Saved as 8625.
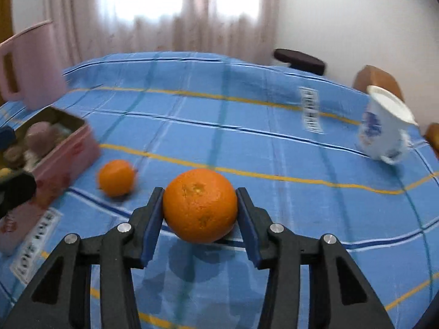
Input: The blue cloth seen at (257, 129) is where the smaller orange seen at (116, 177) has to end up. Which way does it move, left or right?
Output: right
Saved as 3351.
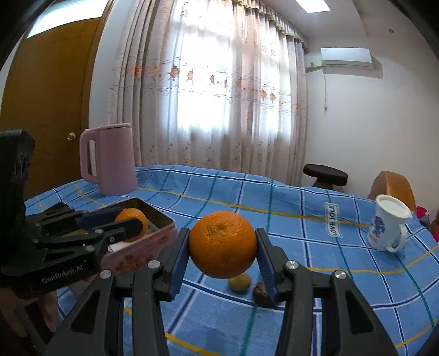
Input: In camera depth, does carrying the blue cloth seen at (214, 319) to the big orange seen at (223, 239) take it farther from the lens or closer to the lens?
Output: closer
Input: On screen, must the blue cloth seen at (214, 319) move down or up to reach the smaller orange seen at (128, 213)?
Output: up
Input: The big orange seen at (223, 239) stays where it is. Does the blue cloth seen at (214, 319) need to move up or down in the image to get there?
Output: up
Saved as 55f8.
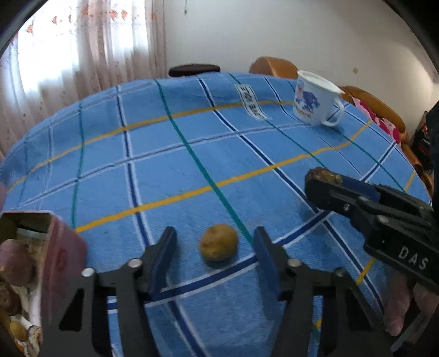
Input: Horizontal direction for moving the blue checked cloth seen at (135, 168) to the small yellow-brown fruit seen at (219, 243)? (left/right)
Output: right
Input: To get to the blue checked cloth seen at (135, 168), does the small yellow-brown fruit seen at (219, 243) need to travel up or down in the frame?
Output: up
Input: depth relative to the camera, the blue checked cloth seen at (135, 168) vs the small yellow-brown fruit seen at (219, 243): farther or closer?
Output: farther
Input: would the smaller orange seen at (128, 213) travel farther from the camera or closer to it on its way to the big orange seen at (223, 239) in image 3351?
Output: closer
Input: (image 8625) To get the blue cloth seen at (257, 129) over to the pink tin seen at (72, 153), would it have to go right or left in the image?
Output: left
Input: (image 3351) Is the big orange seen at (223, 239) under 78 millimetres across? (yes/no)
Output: yes
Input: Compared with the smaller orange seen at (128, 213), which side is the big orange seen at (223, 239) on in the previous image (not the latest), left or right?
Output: right
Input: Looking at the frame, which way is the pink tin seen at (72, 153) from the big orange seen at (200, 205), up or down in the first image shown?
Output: up
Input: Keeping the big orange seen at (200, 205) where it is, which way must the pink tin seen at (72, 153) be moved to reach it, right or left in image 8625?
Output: right
